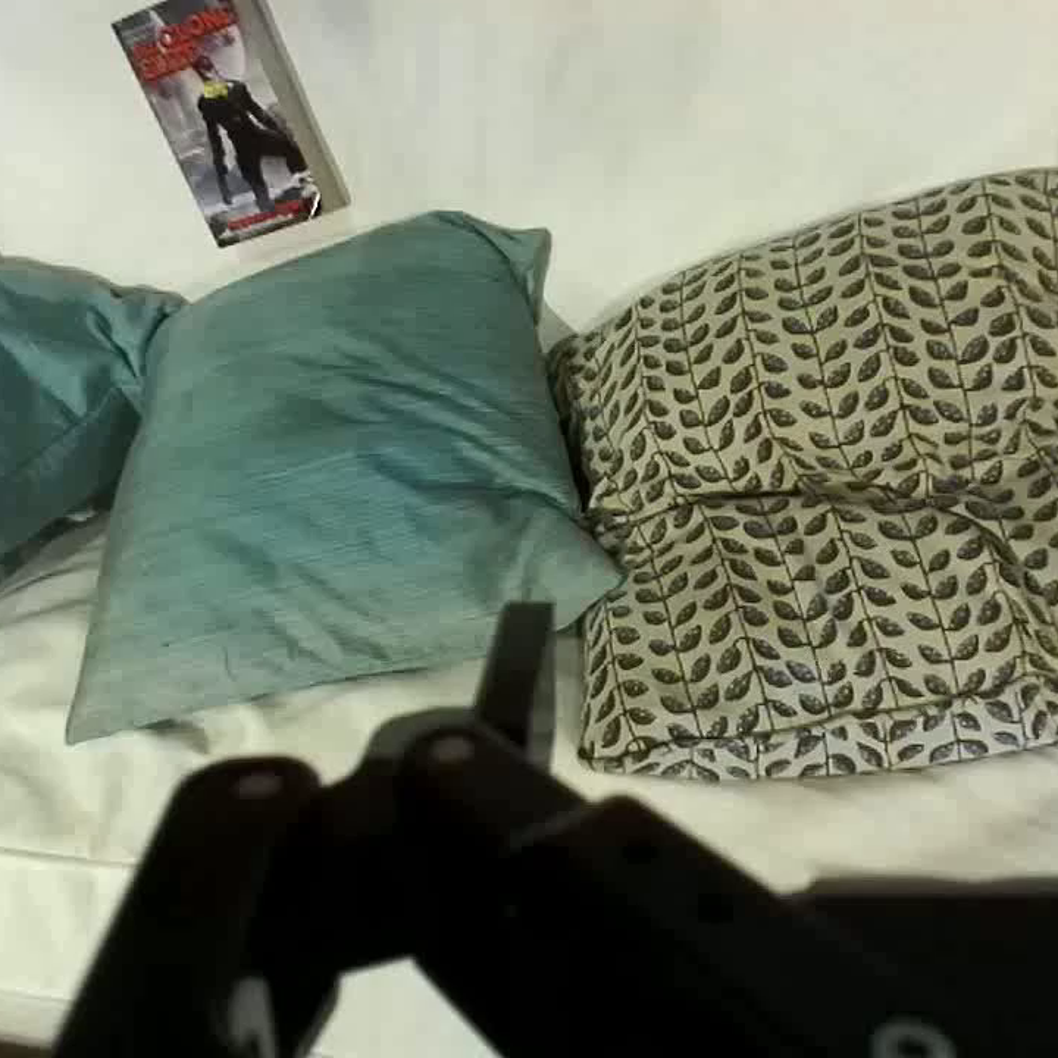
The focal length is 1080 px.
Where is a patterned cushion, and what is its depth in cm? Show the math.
Location: (904, 504)
Endpoints: (829, 220), (985, 755)
Apparent size = √((985 − 829)² + (755 − 220)²) = 557 px
True size ≈ 36.3 cm
Depth = focal length × true size / apparent size = 1080 × 36.3 / 557 = 70.4 cm
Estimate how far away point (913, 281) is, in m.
0.699
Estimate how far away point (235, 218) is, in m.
0.728
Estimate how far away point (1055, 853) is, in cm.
65.8
